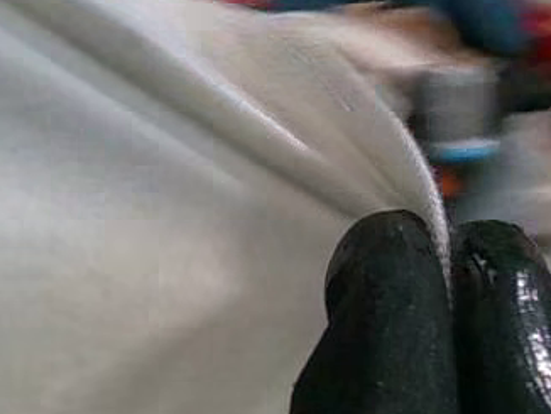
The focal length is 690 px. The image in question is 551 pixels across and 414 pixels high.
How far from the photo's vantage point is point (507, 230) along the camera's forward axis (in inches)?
3.20

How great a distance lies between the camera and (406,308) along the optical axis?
2.66 inches

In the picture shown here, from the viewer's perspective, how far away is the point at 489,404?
0.061m

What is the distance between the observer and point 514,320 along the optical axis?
6.5 centimetres

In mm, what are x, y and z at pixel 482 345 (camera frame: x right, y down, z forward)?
(20, 14, 66)

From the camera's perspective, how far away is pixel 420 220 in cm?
9.3

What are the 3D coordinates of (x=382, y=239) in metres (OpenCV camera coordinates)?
(0.012, 0.004, 0.079)

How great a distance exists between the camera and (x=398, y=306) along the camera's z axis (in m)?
0.068

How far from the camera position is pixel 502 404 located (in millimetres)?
60

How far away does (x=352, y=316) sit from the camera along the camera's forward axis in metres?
0.069

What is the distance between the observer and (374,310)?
6.8 centimetres
